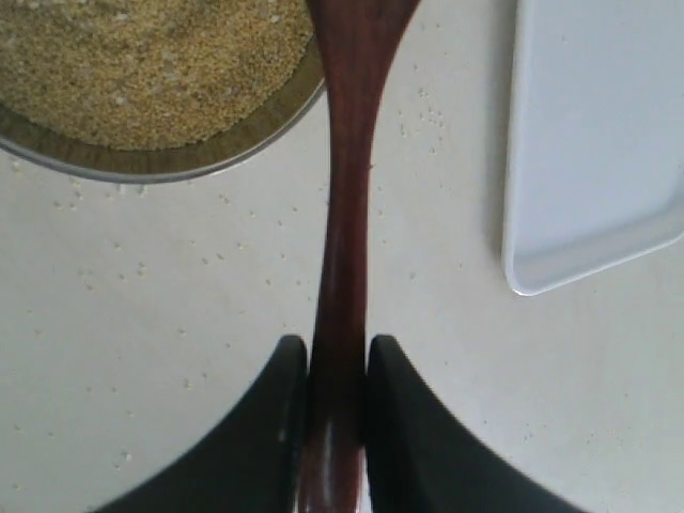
Is the spot at (612,203) farther from the camera than the spot at (391,394)? Answer yes or no.
Yes
Is the spot at (495,204) farther from the camera than the spot at (289,434)? Answer yes or no.
Yes
Is the spot at (596,146) farther from the camera than the spot at (183,51)? Answer yes or no.
Yes
How far off is the spot at (634,202) from whoever took this picture? Report lengths in cm.
Roughly 37.6 centimetres from the viewpoint.
